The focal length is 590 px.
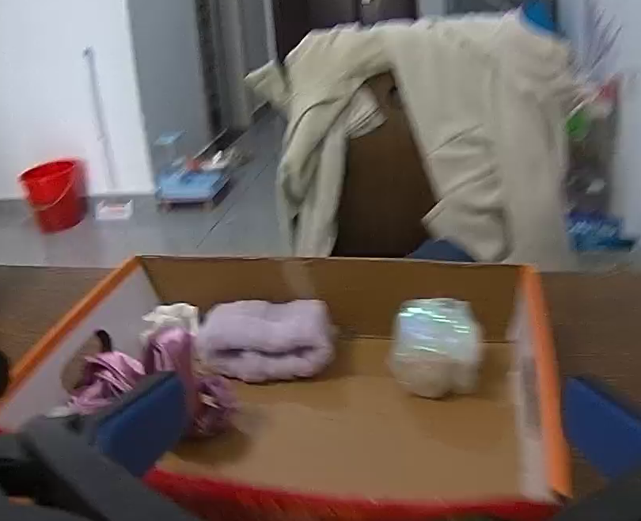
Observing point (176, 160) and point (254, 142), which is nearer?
point (176, 160)

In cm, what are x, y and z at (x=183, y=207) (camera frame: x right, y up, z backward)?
(-67.0, 25.2, -282.9)

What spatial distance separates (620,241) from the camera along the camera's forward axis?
4.998ft

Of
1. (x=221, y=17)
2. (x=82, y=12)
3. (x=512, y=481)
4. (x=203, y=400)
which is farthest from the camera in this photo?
(x=221, y=17)

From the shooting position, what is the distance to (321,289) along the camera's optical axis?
0.454 meters

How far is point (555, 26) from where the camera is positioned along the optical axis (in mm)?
2455

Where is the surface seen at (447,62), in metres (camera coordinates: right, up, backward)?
(0.210, 0.332, -0.936)

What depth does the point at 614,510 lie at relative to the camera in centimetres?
6.1

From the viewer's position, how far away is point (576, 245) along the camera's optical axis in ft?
5.143

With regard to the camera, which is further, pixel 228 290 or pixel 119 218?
pixel 119 218

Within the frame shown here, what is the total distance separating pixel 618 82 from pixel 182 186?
1.971m

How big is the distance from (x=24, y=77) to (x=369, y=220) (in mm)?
2409

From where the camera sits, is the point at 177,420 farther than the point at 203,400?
No

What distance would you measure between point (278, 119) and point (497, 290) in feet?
13.122

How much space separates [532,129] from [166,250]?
1.811m

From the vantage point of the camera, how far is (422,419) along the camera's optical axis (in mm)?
374

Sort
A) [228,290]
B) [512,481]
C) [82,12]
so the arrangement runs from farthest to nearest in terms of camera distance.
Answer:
1. [82,12]
2. [228,290]
3. [512,481]

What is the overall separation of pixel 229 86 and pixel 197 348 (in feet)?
12.157

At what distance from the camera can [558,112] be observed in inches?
35.38

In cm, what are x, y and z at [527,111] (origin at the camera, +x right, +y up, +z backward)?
(33.7, 24.5, -90.4)

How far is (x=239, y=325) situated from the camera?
431 millimetres

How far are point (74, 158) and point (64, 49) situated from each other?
1.839 feet

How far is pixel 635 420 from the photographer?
96 mm
